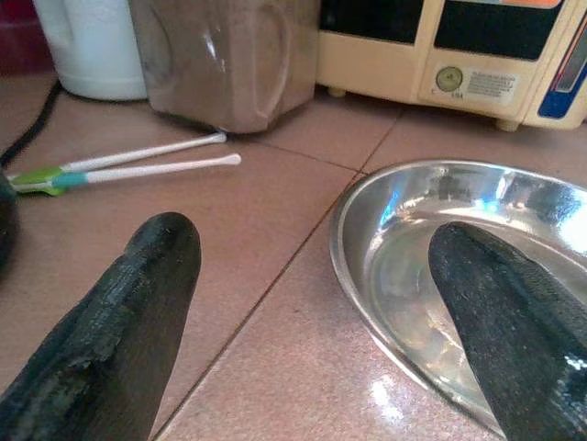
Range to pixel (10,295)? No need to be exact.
0.17 meters

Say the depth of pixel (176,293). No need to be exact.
0.08 meters

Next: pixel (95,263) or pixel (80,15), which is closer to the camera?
pixel (95,263)

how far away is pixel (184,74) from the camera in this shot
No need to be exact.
0.26 meters

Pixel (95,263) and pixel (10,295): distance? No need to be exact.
0.04 meters

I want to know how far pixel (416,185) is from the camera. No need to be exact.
0.21 meters

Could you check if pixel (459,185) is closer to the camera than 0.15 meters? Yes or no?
no

